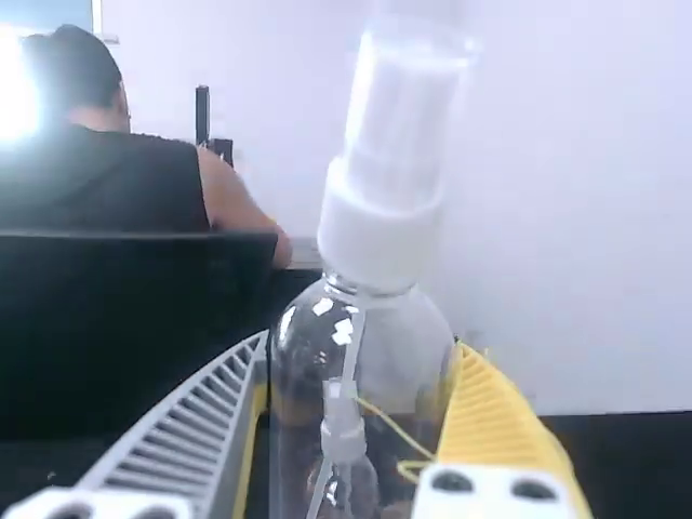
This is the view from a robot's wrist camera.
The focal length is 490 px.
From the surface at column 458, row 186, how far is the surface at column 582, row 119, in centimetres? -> 51.1
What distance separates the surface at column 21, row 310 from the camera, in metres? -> 0.560
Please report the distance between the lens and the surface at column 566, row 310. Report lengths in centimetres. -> 108.3
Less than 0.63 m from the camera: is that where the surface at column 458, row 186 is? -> no
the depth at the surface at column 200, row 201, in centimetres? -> 75.7
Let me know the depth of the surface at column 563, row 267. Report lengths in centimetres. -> 109.1
